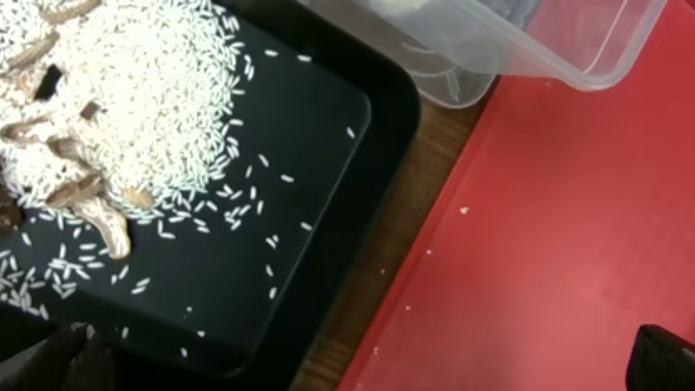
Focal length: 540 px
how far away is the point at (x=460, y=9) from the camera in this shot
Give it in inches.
7.4 in

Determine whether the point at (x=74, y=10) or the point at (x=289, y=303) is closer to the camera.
the point at (x=74, y=10)

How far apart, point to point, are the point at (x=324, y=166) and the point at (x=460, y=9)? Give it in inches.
4.7 in

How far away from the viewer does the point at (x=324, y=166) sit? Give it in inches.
11.2 in

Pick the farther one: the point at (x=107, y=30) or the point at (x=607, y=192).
the point at (x=607, y=192)

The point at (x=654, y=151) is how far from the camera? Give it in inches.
13.7 in

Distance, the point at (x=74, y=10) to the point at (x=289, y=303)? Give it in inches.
6.7 in

